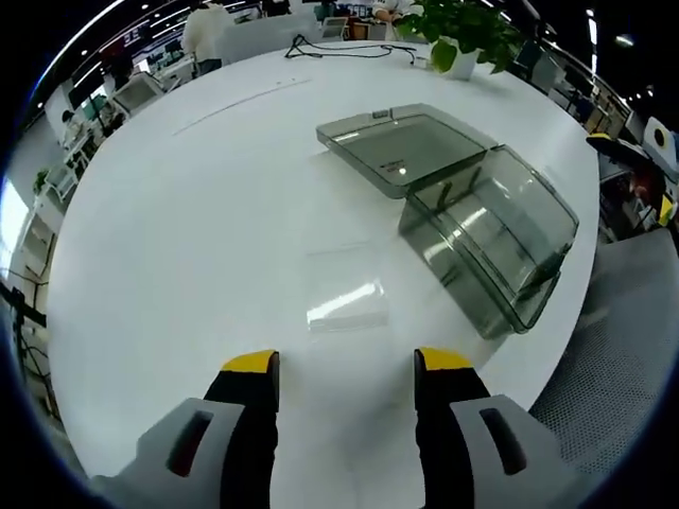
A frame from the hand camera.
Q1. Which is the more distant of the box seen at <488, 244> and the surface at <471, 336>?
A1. The box seen at <488, 244>

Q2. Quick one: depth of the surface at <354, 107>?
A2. Roughly 11.0 inches

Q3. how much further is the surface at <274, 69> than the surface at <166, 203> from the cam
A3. Roughly 9.4 inches

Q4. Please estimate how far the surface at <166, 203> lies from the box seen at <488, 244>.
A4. Roughly 13.2 inches

